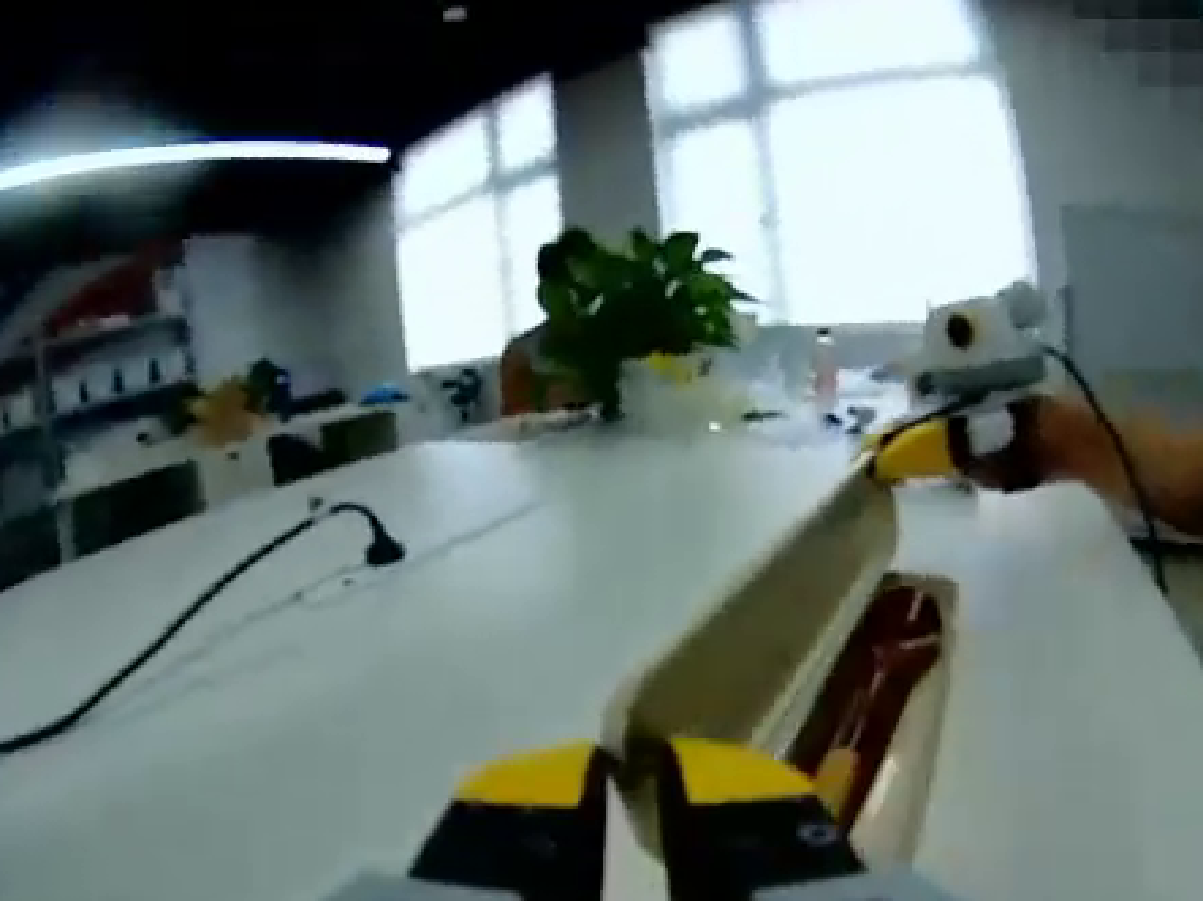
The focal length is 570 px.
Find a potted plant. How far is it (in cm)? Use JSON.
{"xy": [655, 302], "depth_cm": 97.5}
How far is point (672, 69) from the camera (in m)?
2.339
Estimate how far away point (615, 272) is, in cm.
95.0
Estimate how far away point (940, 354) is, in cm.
33.6
